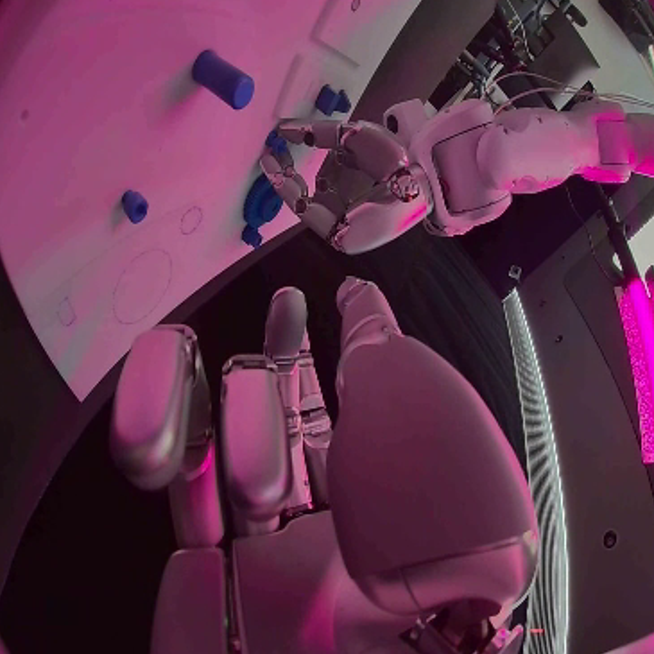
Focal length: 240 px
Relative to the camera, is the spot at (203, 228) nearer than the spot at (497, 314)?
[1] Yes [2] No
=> 1
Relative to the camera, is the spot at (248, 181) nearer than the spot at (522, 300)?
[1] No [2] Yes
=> 2
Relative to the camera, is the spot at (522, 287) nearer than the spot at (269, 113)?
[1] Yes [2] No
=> 2
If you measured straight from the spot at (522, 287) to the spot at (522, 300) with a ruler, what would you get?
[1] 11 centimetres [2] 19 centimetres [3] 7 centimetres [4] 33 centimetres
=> 2
